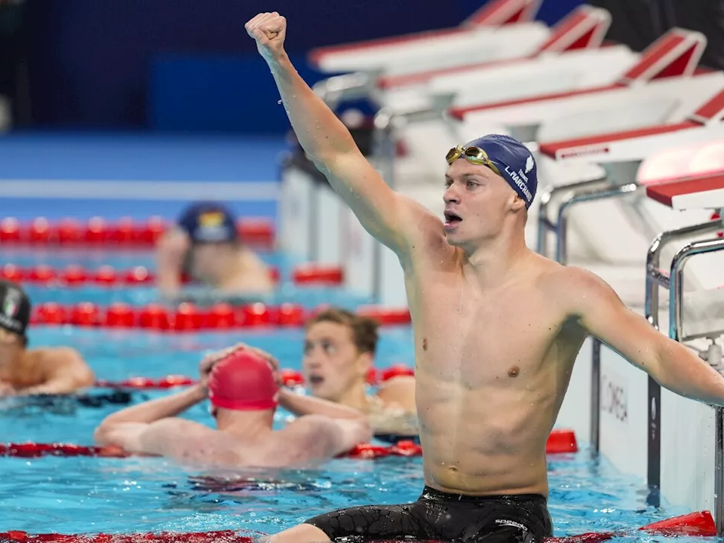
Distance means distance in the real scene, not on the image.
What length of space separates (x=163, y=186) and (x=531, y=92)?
13.5 m

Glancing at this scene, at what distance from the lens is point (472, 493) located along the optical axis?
8.70 m

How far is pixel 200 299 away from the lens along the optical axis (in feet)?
66.7

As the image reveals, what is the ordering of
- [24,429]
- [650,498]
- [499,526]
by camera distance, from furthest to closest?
1. [24,429]
2. [650,498]
3. [499,526]

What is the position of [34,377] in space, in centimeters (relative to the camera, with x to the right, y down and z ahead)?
(-147, 48, 1409)

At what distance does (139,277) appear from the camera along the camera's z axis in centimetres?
2170

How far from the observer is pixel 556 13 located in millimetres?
34998

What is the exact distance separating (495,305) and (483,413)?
0.98ft

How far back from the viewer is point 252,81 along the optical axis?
4160 centimetres

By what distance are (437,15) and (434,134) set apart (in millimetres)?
19880

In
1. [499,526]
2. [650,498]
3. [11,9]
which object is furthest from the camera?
[11,9]

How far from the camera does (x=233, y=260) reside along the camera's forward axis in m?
20.3

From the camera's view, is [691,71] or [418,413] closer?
[418,413]

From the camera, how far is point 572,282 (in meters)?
8.57

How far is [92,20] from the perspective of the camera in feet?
137

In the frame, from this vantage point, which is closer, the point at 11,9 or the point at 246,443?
the point at 246,443

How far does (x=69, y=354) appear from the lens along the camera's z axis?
14.4 meters

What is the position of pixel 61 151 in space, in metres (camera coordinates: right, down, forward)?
(-3.64, -1.45, 37.94)

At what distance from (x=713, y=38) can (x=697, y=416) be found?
24.3ft

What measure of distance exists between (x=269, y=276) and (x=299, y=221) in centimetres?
449

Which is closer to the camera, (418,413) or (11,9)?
(418,413)

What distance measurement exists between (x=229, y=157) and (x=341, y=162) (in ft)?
95.8

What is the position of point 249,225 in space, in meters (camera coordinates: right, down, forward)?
(-0.97, -0.39, 26.81)
